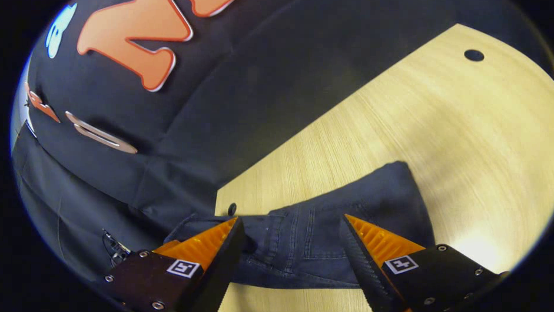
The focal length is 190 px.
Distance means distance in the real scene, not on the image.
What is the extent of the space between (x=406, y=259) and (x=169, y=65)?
45.0 centimetres

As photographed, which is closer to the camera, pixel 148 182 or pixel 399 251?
pixel 399 251

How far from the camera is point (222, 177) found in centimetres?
65.6

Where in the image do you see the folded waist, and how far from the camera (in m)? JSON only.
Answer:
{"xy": [309, 243], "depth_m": 0.284}

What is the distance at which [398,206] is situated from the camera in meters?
0.216

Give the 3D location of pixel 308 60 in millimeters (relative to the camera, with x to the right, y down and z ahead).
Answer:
(64, -223, 338)

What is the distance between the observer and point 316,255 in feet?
0.860

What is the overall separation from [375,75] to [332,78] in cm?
12.2

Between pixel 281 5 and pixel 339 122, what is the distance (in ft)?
1.055

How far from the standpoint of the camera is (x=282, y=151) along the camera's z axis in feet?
1.778

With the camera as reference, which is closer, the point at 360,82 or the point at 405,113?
the point at 405,113

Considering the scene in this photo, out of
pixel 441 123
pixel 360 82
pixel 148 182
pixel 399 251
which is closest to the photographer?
pixel 399 251

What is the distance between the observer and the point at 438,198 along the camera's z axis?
0.641 ft

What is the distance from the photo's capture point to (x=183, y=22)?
22.4cm

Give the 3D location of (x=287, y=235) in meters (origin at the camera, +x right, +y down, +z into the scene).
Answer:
(0.018, 0.167, 0.319)

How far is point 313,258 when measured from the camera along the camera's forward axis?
260 mm

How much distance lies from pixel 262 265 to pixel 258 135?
364 mm

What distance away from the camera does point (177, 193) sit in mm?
698
